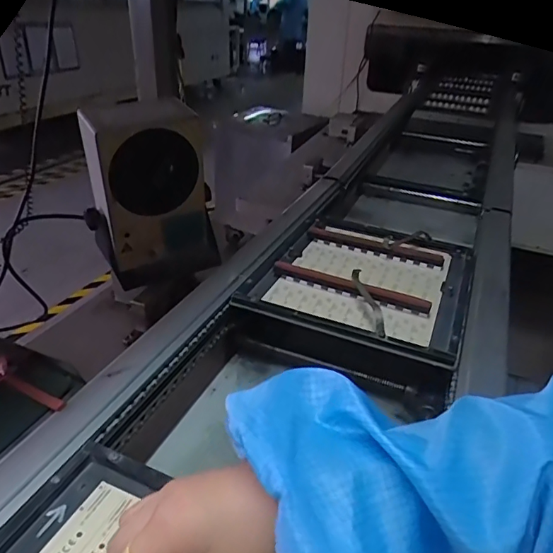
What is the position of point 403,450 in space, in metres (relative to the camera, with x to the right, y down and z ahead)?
(0.075, 0.102, 0.282)

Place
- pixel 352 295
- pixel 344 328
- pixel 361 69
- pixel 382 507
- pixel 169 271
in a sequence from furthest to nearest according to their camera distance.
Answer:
pixel 361 69
pixel 169 271
pixel 352 295
pixel 344 328
pixel 382 507

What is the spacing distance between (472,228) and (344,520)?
938 mm

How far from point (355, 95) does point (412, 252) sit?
115.0cm

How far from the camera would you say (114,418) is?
43.7cm

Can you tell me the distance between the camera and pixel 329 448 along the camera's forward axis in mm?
292

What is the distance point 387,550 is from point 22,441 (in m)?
0.32

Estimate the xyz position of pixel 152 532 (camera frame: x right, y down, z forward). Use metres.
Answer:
(-0.068, 0.140, 0.263)

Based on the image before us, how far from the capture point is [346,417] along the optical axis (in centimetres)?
31.1

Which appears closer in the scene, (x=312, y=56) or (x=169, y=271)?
(x=169, y=271)

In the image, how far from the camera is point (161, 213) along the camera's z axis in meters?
0.68

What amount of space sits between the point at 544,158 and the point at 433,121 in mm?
333

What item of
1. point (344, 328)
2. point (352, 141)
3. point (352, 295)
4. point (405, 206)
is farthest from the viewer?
point (352, 141)

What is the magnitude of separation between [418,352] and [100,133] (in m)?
0.46

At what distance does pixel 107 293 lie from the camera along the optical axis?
76.2 centimetres

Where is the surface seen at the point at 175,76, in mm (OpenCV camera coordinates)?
(-157, -313, 748)

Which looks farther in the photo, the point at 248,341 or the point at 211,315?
the point at 248,341

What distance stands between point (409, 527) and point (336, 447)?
59 mm

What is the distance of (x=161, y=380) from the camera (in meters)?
0.49

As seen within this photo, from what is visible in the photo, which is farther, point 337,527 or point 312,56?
point 312,56

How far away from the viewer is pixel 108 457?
1.274 feet

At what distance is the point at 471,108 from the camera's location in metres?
1.31

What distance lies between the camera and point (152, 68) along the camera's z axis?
0.71m
